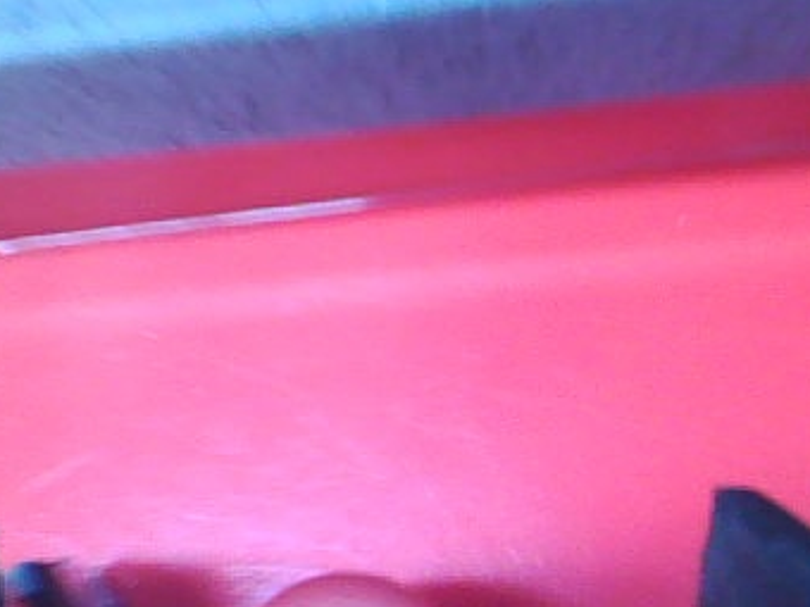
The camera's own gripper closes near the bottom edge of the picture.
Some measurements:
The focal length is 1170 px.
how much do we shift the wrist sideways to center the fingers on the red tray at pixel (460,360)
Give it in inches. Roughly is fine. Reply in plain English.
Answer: The horizontal offset in the image from the tool tip to the red tray at pixel (460,360) is 1 inch right.
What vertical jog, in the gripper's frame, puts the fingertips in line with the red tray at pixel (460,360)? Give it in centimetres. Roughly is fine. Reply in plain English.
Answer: For the arm to point straight at the red tray at pixel (460,360), its up/down shift in the tool frame is 4 centimetres down.
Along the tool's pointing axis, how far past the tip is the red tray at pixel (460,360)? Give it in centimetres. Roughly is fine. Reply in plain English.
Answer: Ignoring sideways offset, the red tray at pixel (460,360) is ahead of the fingertips along the gripper's axis by 13 centimetres.
